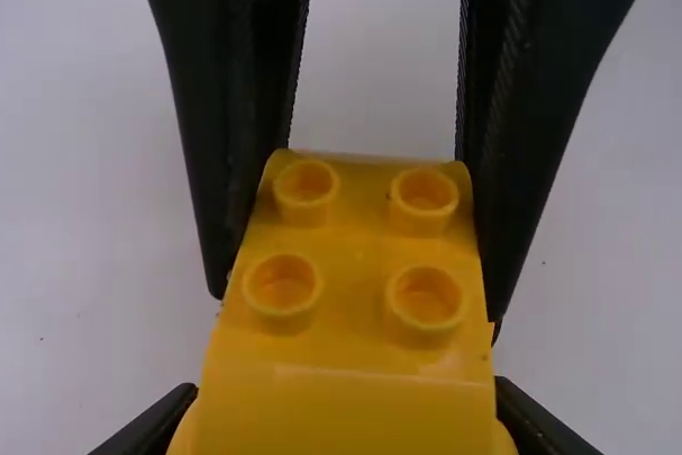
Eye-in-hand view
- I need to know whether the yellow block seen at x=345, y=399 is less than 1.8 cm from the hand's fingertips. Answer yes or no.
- No
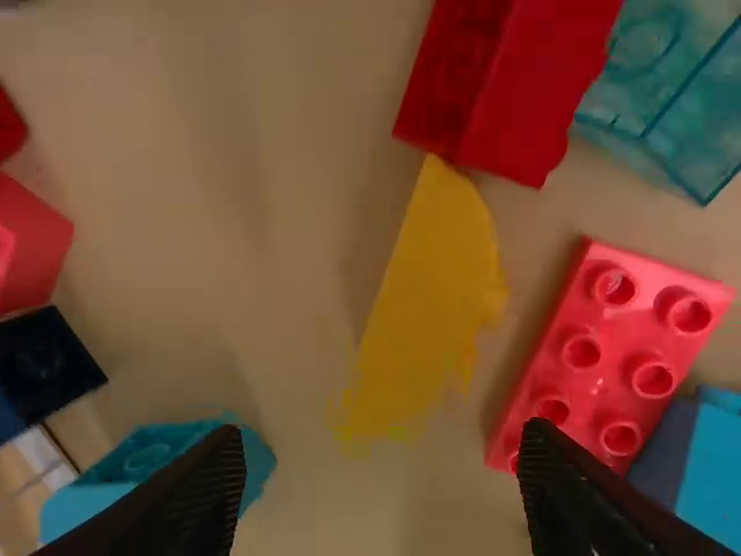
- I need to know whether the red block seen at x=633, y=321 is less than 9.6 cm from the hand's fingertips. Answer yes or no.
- Yes
